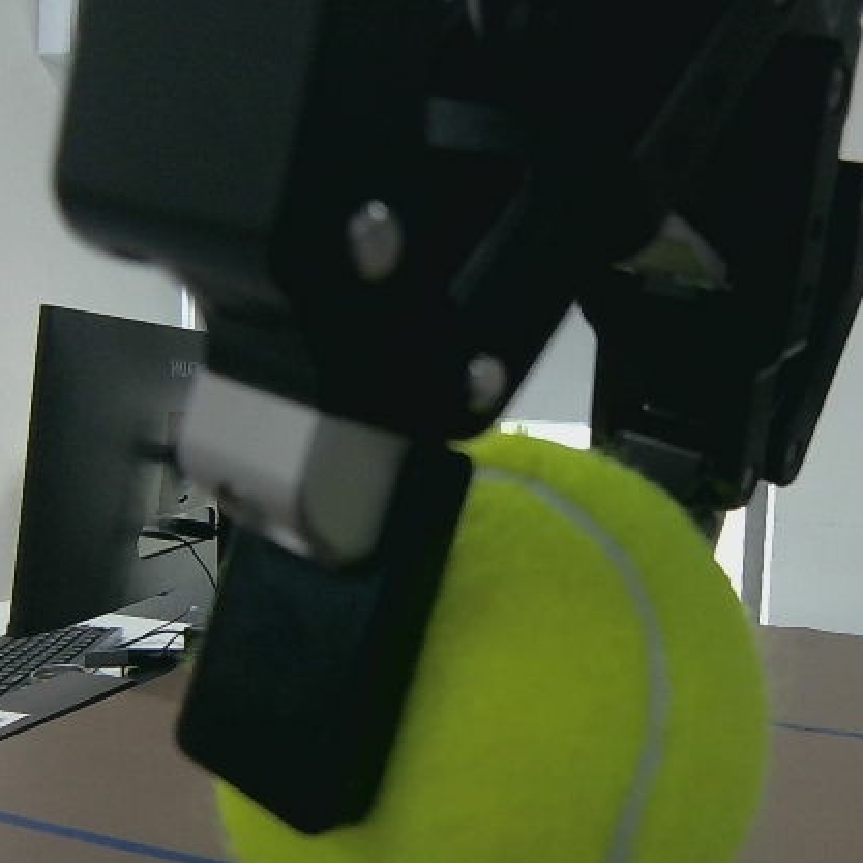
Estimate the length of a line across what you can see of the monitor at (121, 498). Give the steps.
Actual size ~ 31.2 cm
Endpoints: (110, 612), (139, 321)
Size in the image = sqrt((139 - 110)**2 + (612 - 321)**2) = 292 px
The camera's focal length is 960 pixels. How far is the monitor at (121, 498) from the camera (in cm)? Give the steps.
Depth = focal length * actual size / size in the image = 960 * 31.2 / 292 = 102.6 cm
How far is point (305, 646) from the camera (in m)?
0.095
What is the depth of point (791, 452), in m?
0.175
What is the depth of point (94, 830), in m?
0.602
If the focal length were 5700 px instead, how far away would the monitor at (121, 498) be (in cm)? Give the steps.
Depth = focal length * actual size / size in the image = 5700 * 31.2 / 292 = 609.0 cm
